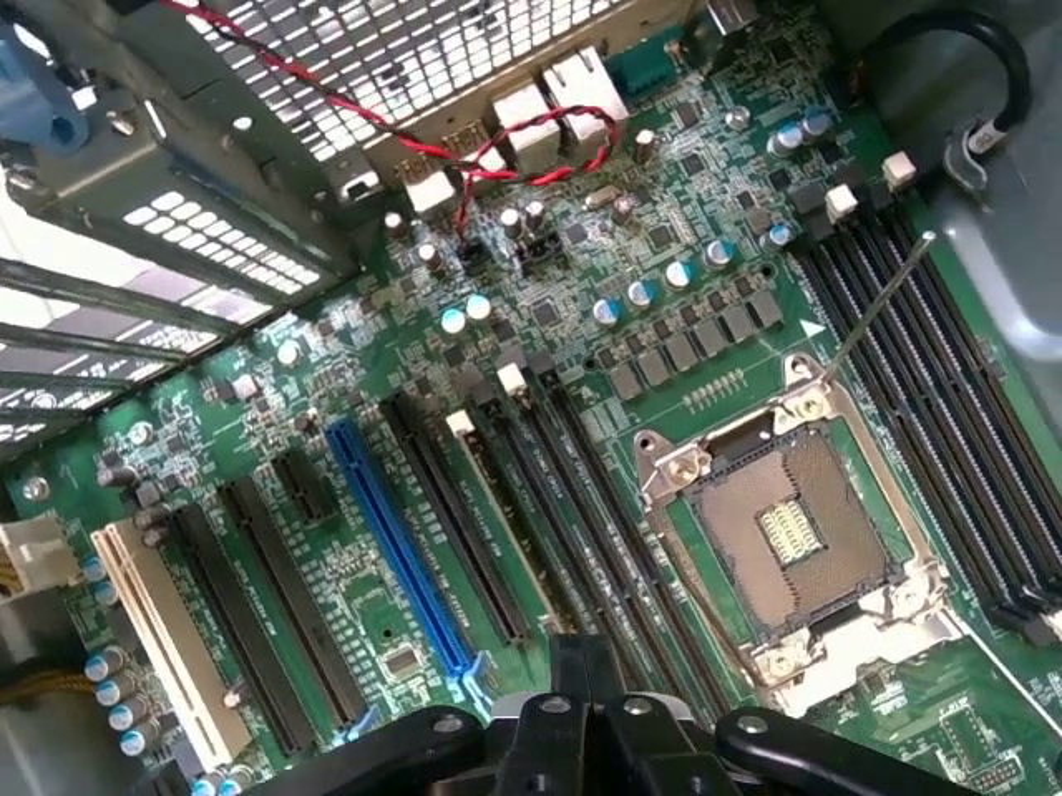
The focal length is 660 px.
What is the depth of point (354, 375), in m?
0.223
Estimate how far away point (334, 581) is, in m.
0.222
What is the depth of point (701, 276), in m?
0.218
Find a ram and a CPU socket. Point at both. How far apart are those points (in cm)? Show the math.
Ram: at (503, 524), depth ≈ 21.2 cm
CPU socket: at (794, 541), depth ≈ 21.6 cm
Gap across the image ≈ 9.6 cm
Depth gap = 21.6 - 21.2 = 0.4 cm
Total distance = sqrt(gap across the image^2 + depth gap^2) = sqrt(9.6^2 + 0.4^2) = 9.6 cm
